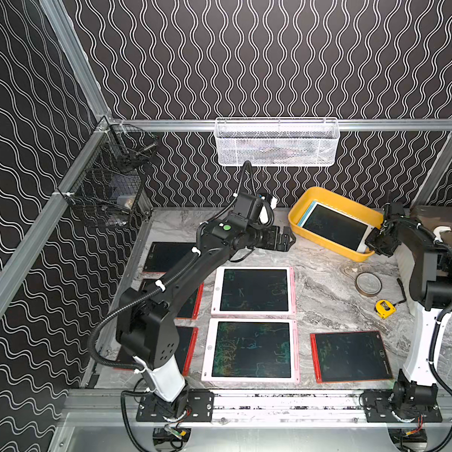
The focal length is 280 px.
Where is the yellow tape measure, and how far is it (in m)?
(384, 308), 0.918 m
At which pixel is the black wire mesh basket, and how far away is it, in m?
(109, 186), 0.918 m
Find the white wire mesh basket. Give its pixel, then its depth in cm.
(242, 142), 129.8 cm
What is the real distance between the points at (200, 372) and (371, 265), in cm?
69.0
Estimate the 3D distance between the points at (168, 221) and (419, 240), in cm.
93.7
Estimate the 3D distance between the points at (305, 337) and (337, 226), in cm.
50.3
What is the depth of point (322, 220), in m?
1.176
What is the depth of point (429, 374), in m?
0.647
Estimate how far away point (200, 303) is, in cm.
95.2
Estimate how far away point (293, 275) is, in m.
1.014
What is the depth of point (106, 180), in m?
0.963
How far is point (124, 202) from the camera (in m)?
0.832
